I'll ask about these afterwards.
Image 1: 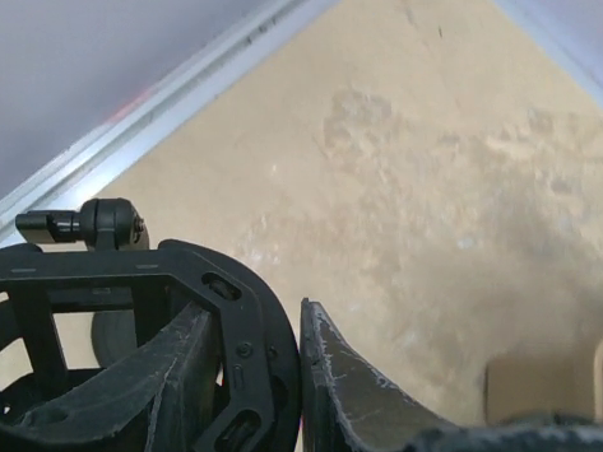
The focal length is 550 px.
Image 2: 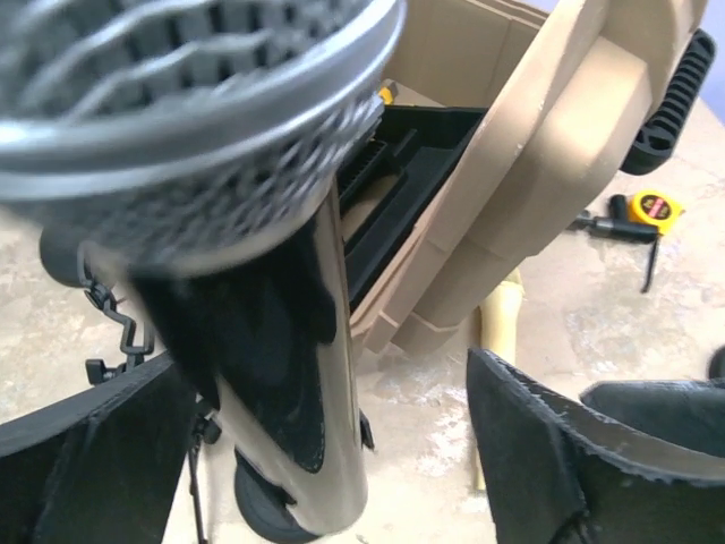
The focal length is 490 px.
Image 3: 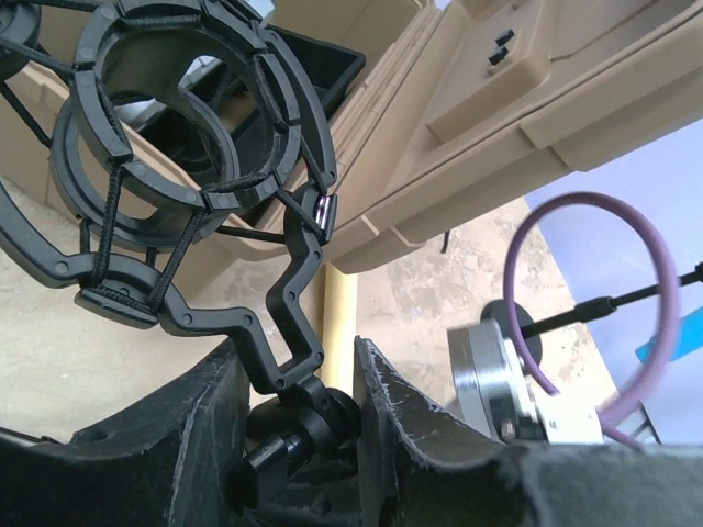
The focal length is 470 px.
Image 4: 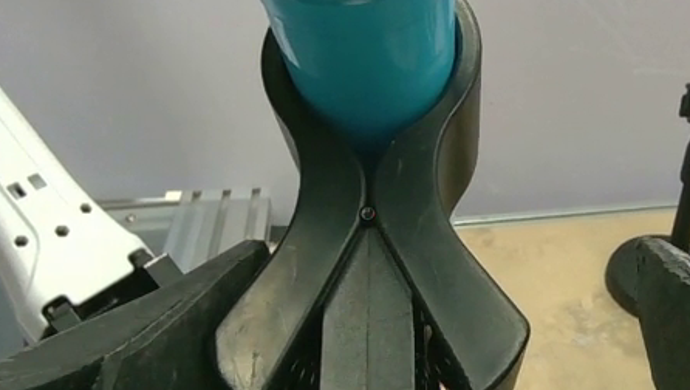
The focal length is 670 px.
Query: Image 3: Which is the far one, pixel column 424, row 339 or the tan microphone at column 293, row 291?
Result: Pixel column 424, row 339
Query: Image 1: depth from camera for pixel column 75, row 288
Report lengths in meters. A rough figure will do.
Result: 0.14 metres
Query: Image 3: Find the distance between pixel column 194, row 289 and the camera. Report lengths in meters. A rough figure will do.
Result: 0.39 metres
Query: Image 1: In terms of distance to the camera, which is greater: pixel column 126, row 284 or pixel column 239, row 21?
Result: Pixel column 239, row 21
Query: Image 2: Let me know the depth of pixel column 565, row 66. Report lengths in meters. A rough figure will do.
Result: 0.13 metres
